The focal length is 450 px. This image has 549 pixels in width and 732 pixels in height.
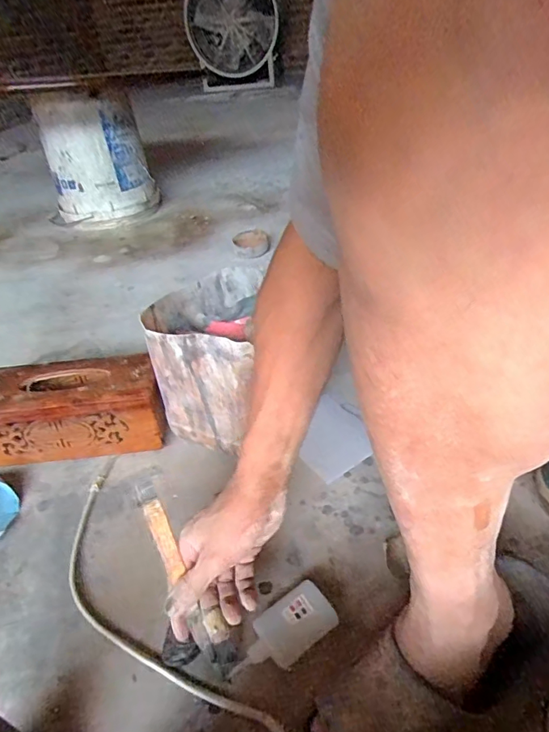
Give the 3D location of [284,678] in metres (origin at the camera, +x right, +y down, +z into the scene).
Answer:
(0.009, 0.278, 0.403)

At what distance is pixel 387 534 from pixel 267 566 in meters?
0.14

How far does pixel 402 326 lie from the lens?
160 millimetres

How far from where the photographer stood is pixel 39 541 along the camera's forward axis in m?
0.54

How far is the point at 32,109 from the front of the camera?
3.985 feet

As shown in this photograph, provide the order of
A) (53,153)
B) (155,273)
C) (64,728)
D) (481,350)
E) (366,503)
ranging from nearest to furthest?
(481,350) < (64,728) < (366,503) < (155,273) < (53,153)

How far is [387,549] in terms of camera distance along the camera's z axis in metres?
0.49

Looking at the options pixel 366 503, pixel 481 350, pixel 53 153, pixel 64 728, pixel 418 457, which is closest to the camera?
pixel 481 350

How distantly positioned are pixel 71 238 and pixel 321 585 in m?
1.18

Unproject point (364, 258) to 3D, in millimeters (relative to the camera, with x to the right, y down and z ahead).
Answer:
(29, -35, 147)

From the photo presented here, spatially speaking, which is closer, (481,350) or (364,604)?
(481,350)

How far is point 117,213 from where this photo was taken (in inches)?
52.58

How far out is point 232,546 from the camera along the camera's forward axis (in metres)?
0.39

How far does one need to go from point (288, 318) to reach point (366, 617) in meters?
0.30

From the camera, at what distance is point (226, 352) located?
508 mm

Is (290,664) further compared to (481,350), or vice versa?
(290,664)

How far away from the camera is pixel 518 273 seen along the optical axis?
0.14m

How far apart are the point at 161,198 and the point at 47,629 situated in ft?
4.17

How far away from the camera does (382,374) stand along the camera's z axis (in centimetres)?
18.1

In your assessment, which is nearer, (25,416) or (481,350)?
(481,350)

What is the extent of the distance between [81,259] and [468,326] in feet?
3.97

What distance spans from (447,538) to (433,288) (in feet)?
0.60

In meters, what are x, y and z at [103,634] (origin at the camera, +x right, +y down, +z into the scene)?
(-0.169, 0.266, 0.448)
